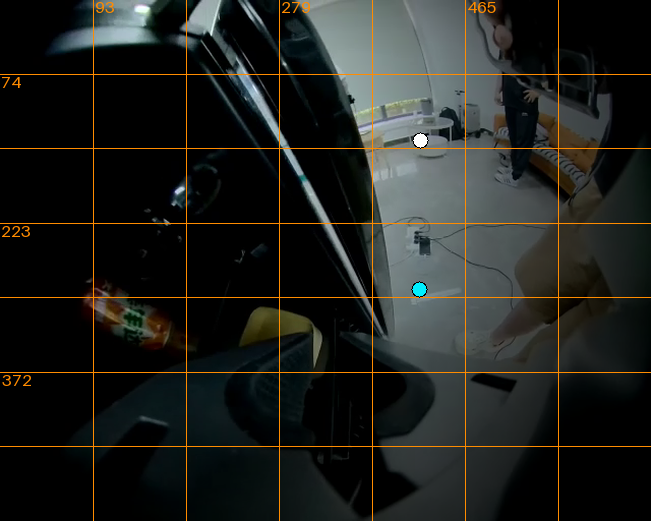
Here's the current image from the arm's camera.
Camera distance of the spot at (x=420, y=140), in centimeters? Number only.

191.6

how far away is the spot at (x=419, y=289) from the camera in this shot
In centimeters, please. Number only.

99.5

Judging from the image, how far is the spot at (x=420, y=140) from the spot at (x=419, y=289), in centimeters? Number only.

248.0

